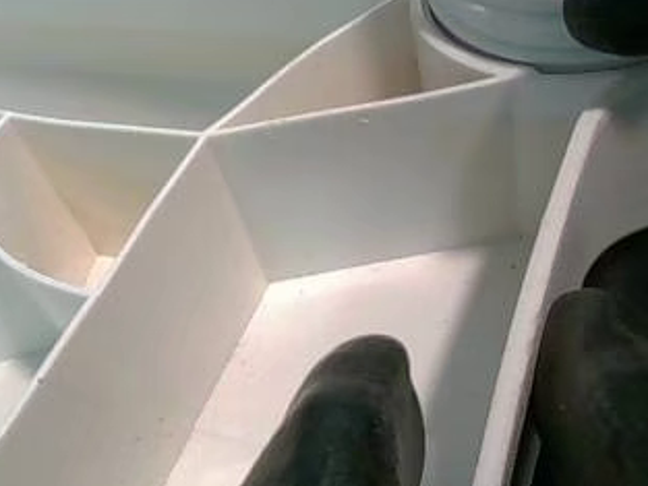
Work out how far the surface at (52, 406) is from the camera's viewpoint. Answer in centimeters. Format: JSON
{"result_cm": 11.3}

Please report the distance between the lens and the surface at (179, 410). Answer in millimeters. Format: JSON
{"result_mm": 138}

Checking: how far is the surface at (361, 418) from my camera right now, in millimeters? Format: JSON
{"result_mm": 74}

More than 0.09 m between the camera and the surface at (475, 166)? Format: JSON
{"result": true}

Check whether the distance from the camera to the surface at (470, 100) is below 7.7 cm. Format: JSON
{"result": false}

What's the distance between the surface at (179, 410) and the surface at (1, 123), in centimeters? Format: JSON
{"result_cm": 6.3}

